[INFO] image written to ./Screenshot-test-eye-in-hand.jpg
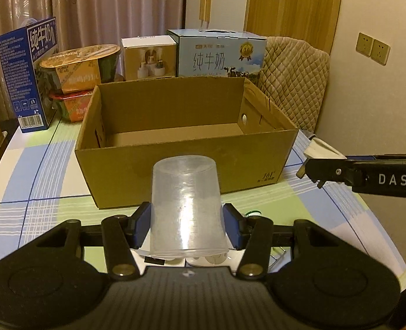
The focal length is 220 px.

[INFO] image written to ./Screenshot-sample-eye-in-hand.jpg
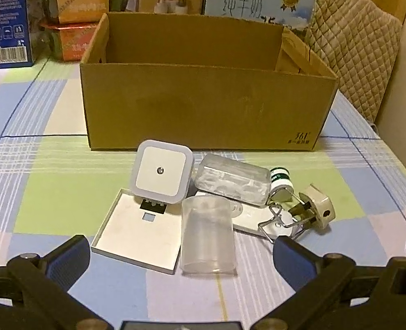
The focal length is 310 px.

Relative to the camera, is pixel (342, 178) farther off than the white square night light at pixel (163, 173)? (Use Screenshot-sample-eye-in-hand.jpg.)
yes
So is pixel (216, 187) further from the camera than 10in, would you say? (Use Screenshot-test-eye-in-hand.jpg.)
no
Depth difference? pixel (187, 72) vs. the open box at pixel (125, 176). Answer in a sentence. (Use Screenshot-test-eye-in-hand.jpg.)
The depth gap between the open box at pixel (125, 176) and the farther pixel (187, 72) is 9.6in.
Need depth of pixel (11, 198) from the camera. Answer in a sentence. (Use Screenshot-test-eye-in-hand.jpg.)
The estimated depth of pixel (11, 198) from the camera is 11.9in.
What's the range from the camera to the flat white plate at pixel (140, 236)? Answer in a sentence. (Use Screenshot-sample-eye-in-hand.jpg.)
The distance from the camera to the flat white plate at pixel (140, 236) comes out to 12.3in.
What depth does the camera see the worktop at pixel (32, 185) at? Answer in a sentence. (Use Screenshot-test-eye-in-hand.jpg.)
The distance from the camera to the worktop at pixel (32, 185) comes out to 13.2in.
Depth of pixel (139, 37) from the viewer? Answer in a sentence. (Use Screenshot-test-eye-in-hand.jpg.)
Looking through the camera, pixel (139, 37) is about 19.3in away.
